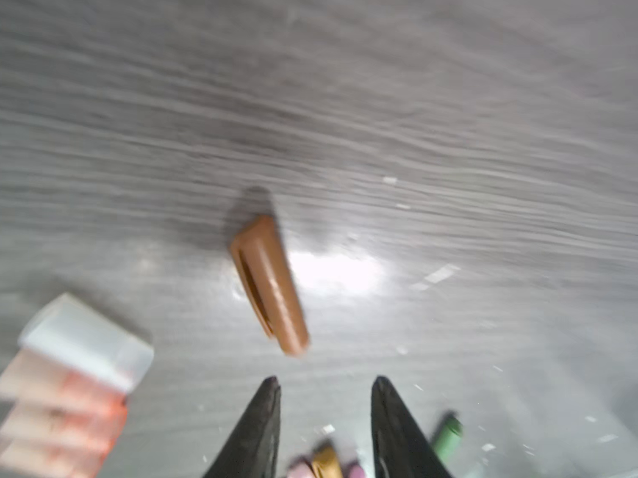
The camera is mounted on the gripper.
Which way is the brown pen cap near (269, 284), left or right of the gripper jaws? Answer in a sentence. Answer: The brown pen cap near (269, 284) is positioned to the gripper's left.
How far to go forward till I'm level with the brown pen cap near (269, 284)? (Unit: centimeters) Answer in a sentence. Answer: In the gripper's forward direction, the gap from the tips to the brown pen cap near (269, 284) measures 2 cm.
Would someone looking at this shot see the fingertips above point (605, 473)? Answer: Yes.
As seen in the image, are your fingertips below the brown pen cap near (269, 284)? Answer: Yes.
